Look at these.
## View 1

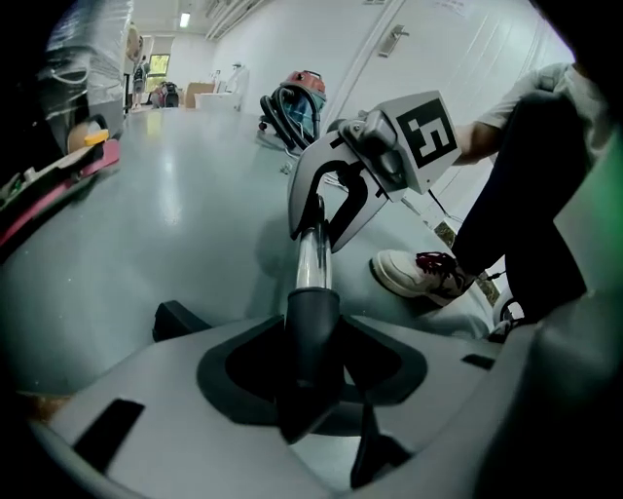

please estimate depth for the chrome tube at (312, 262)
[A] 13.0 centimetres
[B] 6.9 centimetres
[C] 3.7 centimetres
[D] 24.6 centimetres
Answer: [A]
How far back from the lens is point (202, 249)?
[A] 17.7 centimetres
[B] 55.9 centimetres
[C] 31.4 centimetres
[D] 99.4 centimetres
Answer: [A]
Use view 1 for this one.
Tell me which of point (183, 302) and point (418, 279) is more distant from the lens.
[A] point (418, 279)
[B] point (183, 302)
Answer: [A]
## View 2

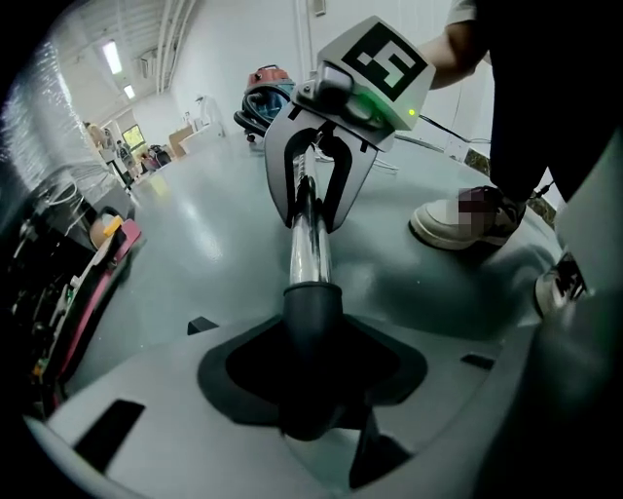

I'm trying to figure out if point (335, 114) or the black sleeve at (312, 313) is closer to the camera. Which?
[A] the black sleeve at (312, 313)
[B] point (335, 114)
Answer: [A]
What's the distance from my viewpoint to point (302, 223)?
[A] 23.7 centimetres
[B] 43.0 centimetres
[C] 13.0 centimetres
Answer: [C]
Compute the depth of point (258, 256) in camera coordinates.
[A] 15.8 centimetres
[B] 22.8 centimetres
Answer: [B]
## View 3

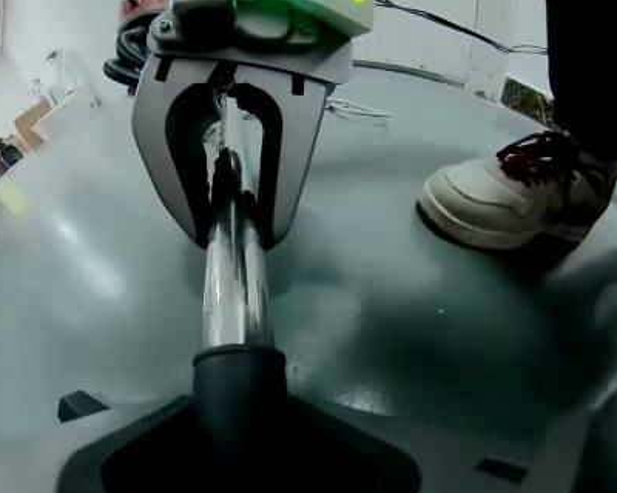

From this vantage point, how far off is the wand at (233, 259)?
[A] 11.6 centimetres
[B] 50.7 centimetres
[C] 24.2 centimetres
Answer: [A]
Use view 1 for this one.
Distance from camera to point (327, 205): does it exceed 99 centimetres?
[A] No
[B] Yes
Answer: [A]
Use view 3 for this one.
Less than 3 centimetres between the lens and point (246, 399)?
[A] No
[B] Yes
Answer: [A]
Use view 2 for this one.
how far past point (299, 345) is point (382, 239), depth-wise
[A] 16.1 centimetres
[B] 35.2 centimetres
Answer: [A]
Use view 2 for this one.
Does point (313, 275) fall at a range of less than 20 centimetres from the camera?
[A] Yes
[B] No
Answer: [A]
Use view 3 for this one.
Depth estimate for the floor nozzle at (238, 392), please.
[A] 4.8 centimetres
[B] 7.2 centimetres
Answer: [B]
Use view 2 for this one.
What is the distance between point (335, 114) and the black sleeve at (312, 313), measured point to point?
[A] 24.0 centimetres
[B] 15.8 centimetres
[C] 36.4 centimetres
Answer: [B]
